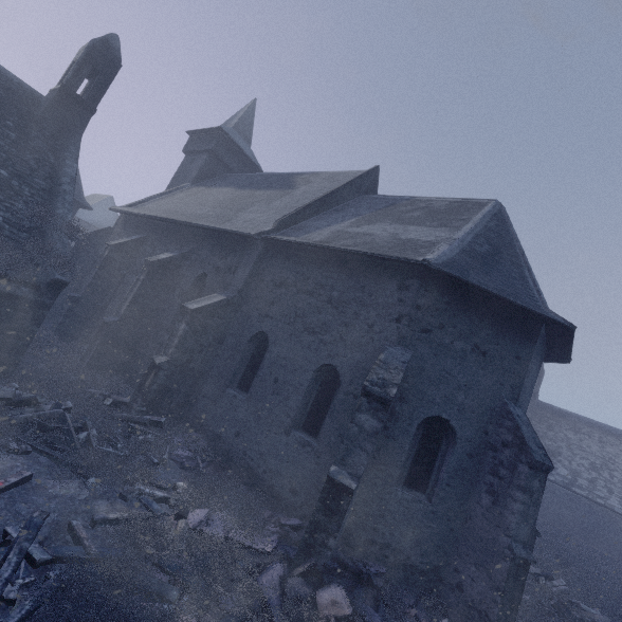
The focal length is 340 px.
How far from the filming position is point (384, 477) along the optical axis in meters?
7.97

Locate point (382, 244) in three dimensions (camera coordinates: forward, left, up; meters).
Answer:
(9.84, -2.12, 1.96)

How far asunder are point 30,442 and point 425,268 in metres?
9.63

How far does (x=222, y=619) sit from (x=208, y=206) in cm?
1570

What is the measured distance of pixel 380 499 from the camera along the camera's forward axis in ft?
26.0

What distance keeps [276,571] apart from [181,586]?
5.22ft

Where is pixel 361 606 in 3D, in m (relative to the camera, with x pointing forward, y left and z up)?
(6.10, -0.90, -5.18)

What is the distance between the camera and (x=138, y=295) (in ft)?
44.8

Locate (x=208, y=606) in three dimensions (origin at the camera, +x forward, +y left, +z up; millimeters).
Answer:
(5214, 1502, -4372)

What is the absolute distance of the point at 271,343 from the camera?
34.8ft

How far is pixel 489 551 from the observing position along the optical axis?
284 inches

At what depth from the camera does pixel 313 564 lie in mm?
6341

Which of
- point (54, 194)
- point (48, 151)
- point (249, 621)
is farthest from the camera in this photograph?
point (48, 151)

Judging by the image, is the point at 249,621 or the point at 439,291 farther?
the point at 439,291

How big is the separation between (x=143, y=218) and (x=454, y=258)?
16.5 metres

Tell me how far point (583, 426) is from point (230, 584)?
1428 inches

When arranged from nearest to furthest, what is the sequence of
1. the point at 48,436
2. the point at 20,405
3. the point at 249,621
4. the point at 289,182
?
1. the point at 249,621
2. the point at 48,436
3. the point at 20,405
4. the point at 289,182

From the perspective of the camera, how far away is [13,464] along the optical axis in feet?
21.6

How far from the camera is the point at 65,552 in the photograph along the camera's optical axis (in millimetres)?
5117

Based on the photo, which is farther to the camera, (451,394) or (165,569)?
(451,394)

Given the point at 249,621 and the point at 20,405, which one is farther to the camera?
the point at 20,405

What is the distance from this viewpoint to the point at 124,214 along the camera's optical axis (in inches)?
791

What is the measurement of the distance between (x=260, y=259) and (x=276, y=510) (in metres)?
7.72
